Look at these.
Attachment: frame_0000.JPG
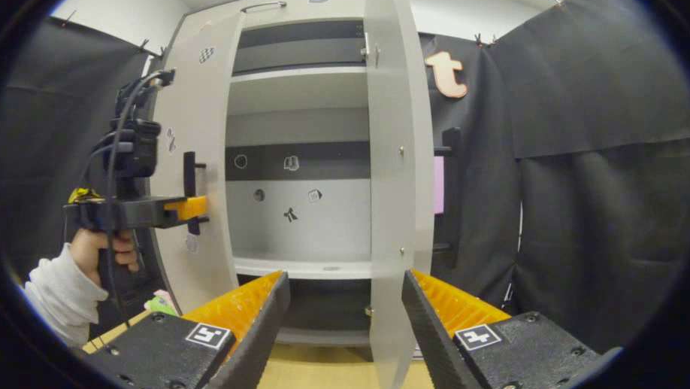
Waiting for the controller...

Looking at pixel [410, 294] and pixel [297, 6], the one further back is pixel [297, 6].
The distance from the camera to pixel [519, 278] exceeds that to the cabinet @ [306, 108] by 27.8cm.
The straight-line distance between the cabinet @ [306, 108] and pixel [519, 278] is 130.0cm.
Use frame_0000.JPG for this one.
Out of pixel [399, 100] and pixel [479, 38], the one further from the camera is pixel [479, 38].
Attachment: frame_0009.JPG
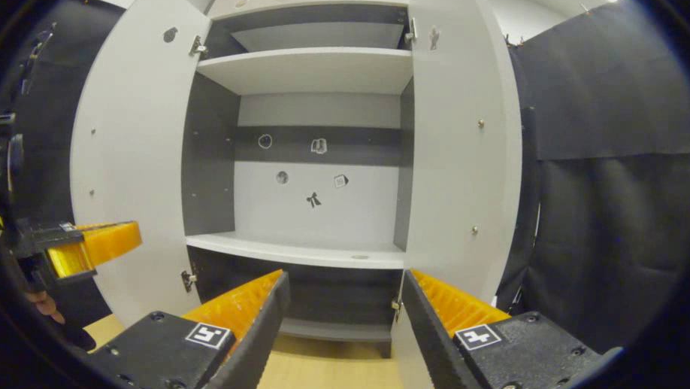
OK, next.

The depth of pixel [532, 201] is 86.7cm.
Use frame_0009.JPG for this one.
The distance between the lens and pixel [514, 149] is 13.3cm.
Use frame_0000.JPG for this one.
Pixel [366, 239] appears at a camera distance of 74.1cm.
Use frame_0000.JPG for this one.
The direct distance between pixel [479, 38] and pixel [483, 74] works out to 28.9cm.
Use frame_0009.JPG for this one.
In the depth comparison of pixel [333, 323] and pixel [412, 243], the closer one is pixel [412, 243].
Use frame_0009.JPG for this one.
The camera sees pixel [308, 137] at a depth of 68.8cm.
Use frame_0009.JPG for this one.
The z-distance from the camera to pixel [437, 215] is 27.7cm.
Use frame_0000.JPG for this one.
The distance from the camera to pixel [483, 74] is 90.4cm.
